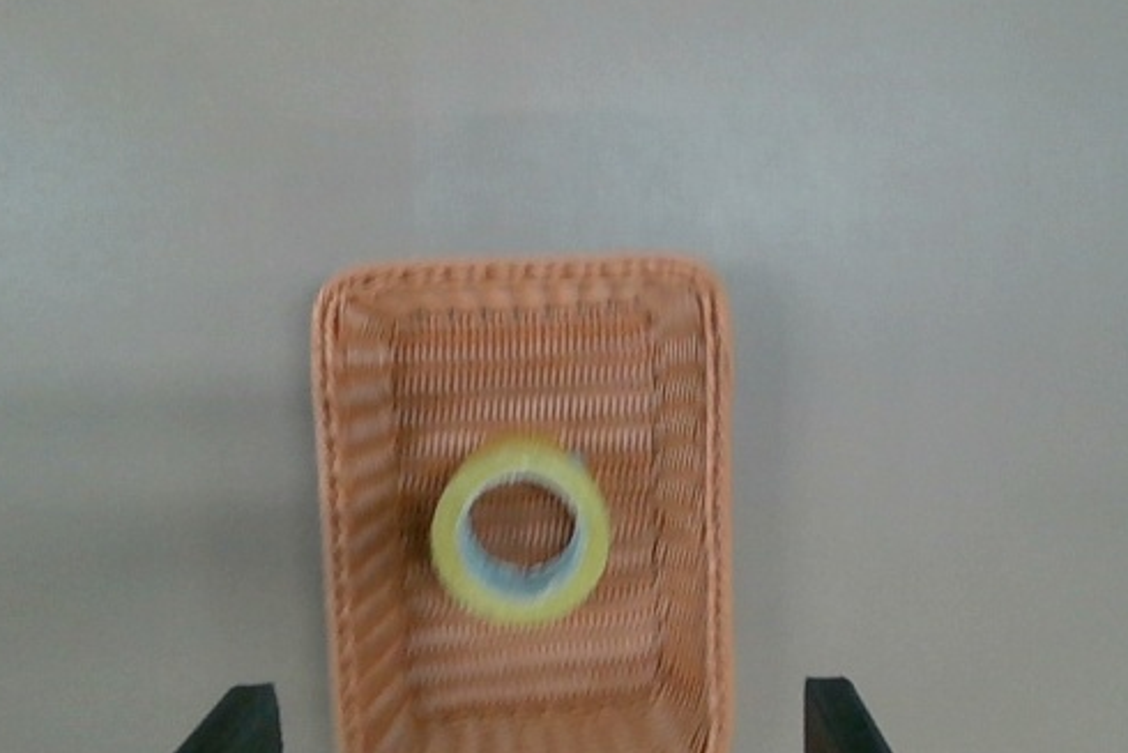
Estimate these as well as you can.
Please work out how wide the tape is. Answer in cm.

10.9 cm

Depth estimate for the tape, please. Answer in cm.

56.2 cm

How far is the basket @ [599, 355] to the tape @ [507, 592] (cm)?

16.1 cm

